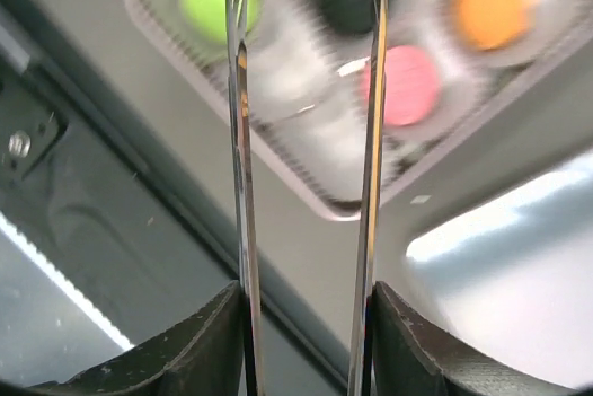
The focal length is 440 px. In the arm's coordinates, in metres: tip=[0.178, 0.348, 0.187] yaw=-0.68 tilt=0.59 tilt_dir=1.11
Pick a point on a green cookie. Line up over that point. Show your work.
Green cookie: at (202, 0)
Going straight down, the gripper lands at: (340, 202)
Gap right in the picture ≈ -0.084 m
Gap up in the picture ≈ 0.113 m
Picture right, in the arm's axes = (cos(yaw), sin(yaw)) = (cos(-0.68), sin(-0.68)) = (0.778, -0.629)
Picture up, in the arm's axes = (-sin(yaw), cos(yaw)) = (0.629, 0.778)
Move = gap right * picture right + gap up * picture up = -0.084 * (0.778, -0.629) + 0.113 * (0.629, 0.778) = (0.006, 0.141) m
Goal = tip + move = (0.178, 0.348) + (0.006, 0.141) = (0.184, 0.489) m
Distance to move = sqrt(0.006^2 + 0.141^2) = 0.141 m
Lined up before moving (within 0.02 m)? 0.141 >= 0.02, so no
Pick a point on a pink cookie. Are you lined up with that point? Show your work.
Pink cookie: at (413, 78)
Going straight down, the gripper lands at: (340, 202)
Gap right in the picture ≈ 0.039 m
Gap up in the picture ≈ 0.071 m
Picture right, in the arm's axes = (cos(yaw), sin(yaw)) = (cos(-0.68), sin(-0.68)) = (0.778, -0.629)
Picture up, in the arm's axes = (-sin(yaw), cos(yaw)) = (0.629, 0.778)
Move = gap right * picture right + gap up * picture up = 0.039 * (0.778, -0.629) + 0.071 * (0.629, 0.778) = (0.075, 0.031) m
Goal = tip + move = (0.178, 0.348) + (0.075, 0.031) = (0.253, 0.379) m
Distance to move = sqrt(0.075^2 + 0.031^2) = 0.081 m
Lined up (within 0.02 m)? 0.081 >= 0.02, so no
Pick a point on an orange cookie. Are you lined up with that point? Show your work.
Orange cookie: at (493, 0)
Going straight down, the gripper lands at: (340, 202)
Gap right in the picture ≈ 0.079 m
Gap up in the picture ≈ 0.111 m
Picture right, in the arm's axes = (cos(yaw), sin(yaw)) = (cos(-0.68), sin(-0.68)) = (0.778, -0.629)
Picture up, in the arm's axes = (-sin(yaw), cos(yaw)) = (0.629, 0.778)
Move = gap right * picture right + gap up * picture up = 0.079 * (0.778, -0.629) + 0.111 * (0.629, 0.778) = (0.131, 0.037) m
Goal = tip + move = (0.178, 0.348) + (0.131, 0.037) = (0.309, 0.385) m
Distance to move = sqrt(0.131^2 + 0.037^2) = 0.136 m
Lined up (within 0.02 m)? 0.136 >= 0.02, so no
